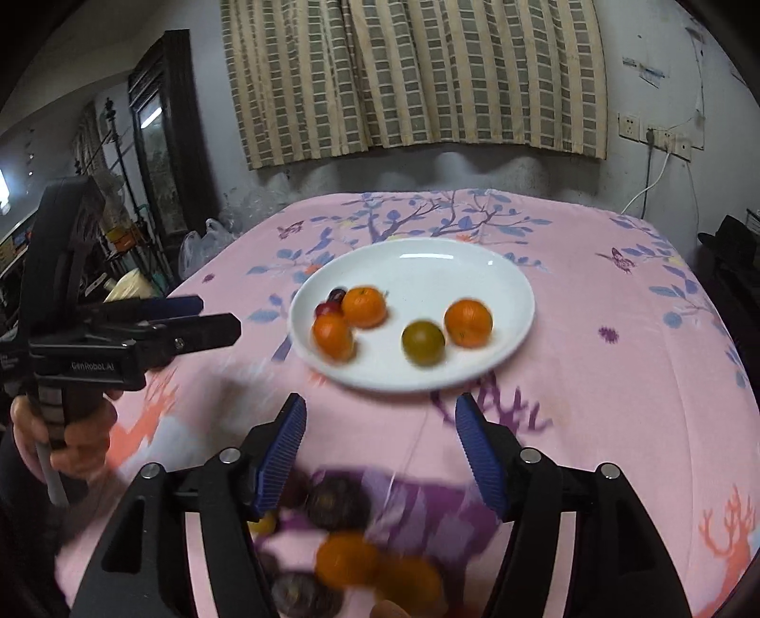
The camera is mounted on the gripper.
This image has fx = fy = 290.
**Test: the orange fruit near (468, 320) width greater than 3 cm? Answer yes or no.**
yes

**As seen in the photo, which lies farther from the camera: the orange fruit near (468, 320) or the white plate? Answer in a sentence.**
Comparing how far the orange fruit near (468, 320) and the white plate are from the camera, the farther is the white plate.

